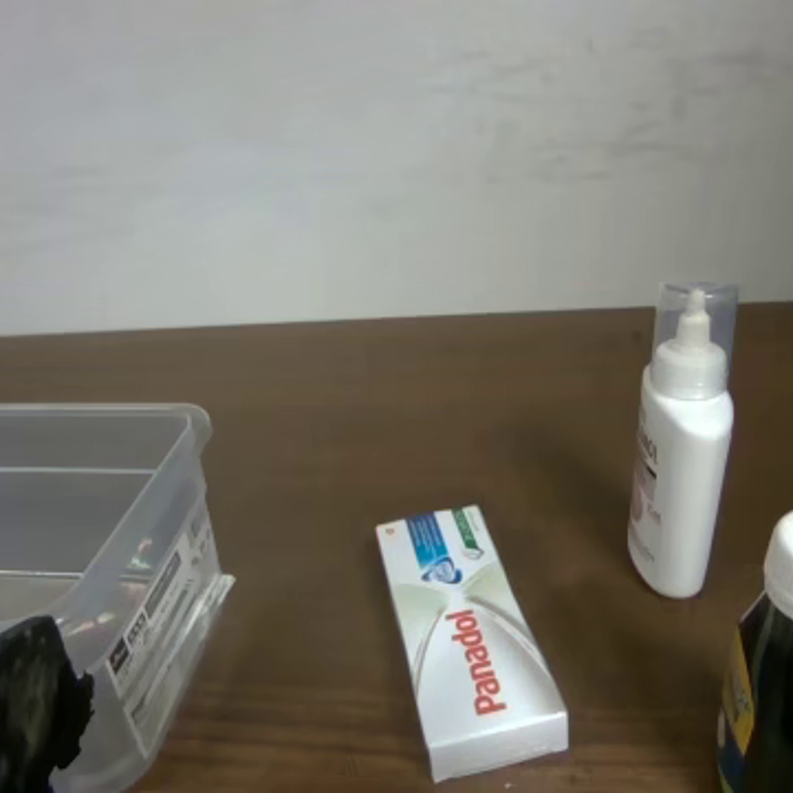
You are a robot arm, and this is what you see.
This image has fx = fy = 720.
End to end, the white bottle spans about 14.0 cm.
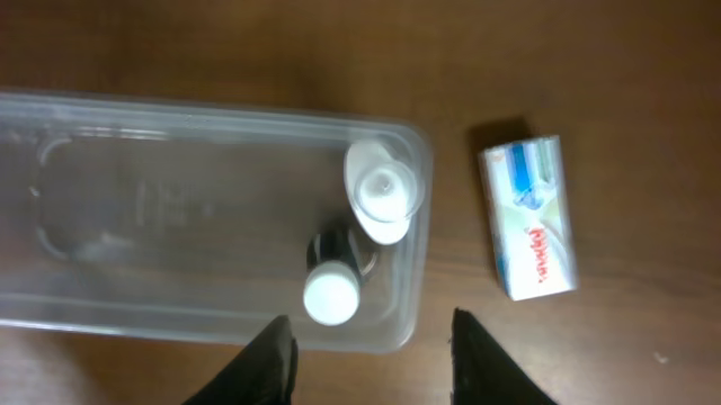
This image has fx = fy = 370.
End to end, the box located at [522, 164] spans about 12.2 cm.
